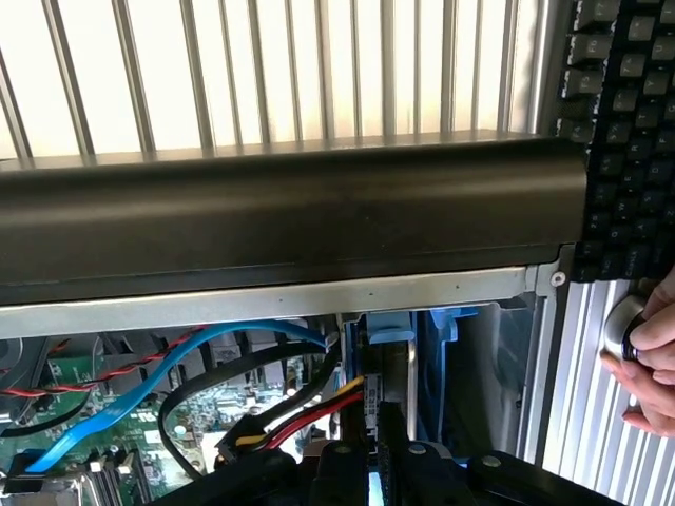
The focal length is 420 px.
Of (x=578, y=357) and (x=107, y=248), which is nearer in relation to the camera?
(x=107, y=248)

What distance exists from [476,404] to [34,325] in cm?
19.1

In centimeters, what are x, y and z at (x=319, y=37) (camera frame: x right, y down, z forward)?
(-1.1, -13.9, 26.0)

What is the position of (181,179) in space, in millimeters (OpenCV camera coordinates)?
(-45, -23, 121)

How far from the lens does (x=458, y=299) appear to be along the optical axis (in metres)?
0.134

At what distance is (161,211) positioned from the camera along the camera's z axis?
11.9 cm

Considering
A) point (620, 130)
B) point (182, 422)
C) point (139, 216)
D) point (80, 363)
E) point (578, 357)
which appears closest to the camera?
point (139, 216)

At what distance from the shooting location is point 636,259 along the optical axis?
11.47 inches

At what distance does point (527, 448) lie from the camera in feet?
0.523

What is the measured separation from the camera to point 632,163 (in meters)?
0.269

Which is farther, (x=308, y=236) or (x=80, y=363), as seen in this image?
(x=80, y=363)

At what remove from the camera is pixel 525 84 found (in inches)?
10.95

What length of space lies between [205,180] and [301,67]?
6.91 inches

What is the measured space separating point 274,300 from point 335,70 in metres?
0.193

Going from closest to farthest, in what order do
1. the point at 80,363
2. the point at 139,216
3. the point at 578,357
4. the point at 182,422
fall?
1. the point at 139,216
2. the point at 80,363
3. the point at 182,422
4. the point at 578,357

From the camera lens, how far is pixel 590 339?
0.351 meters

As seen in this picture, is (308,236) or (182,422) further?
(182,422)

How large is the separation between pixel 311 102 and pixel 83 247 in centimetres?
19.0

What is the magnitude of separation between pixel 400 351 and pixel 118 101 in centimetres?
23.7

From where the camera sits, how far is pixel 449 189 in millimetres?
123

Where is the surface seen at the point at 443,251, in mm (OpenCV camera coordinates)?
(33, -2, 127)

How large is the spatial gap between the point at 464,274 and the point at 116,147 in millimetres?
246

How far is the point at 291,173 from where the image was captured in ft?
0.399
